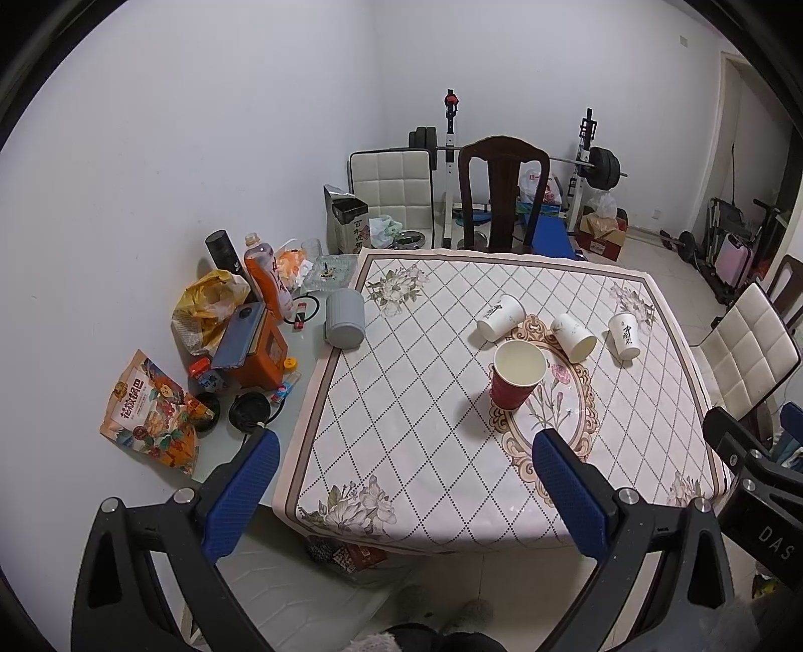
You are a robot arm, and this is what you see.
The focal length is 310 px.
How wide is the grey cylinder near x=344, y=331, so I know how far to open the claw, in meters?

0.078 m

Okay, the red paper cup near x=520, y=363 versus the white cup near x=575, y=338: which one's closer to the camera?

the red paper cup

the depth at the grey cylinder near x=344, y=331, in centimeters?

60.0 cm

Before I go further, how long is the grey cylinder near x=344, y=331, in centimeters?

12.7 cm

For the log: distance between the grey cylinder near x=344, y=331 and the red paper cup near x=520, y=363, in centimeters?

33.4 cm

